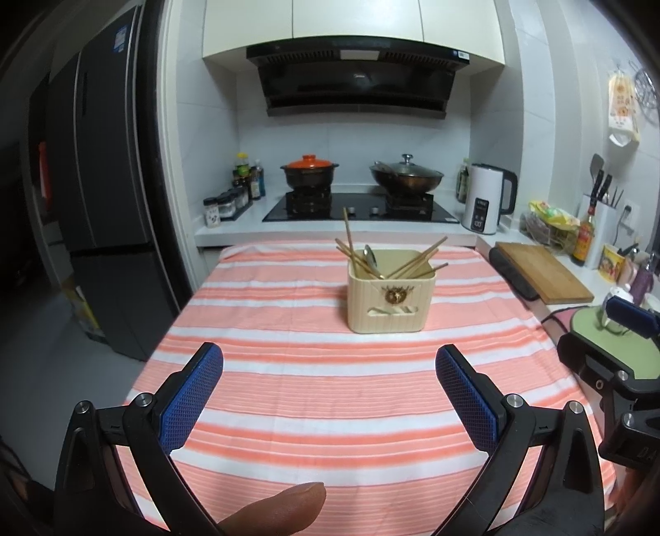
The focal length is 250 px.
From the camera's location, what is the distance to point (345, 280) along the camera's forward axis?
0.614m

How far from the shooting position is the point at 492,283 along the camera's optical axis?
1.848ft

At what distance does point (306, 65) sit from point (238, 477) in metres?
1.225

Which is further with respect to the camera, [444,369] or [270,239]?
[270,239]

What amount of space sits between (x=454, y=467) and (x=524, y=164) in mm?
962

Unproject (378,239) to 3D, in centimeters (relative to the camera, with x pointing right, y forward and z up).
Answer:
(15.5, 76.2, 10.1)

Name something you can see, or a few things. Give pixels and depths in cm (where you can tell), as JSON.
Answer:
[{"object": "metal spoon", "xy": [370, 258], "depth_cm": 48.8}, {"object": "dark fridge", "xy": [107, 206]}, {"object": "wok", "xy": [406, 175], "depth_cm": 81.6}, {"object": "orange-lidded pot", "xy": [309, 173], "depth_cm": 89.0}, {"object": "orange-and-white striped tablecloth", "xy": [330, 392], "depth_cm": 34.8}, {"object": "white kettle", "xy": [487, 204], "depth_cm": 68.1}]

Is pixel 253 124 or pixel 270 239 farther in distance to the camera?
pixel 253 124

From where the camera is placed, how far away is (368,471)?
0.777ft

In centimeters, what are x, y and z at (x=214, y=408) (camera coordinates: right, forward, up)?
(-17.0, 31.3, -20.3)

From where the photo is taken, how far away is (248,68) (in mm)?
874

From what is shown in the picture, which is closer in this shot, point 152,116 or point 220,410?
point 220,410

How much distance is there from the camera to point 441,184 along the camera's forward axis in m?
1.170

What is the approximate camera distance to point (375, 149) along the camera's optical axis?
112.2 cm

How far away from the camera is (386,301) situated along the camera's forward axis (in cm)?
41.6

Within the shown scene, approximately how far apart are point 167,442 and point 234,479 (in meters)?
0.272

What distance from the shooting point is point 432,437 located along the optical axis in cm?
26.6

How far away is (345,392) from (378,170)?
2.609 ft
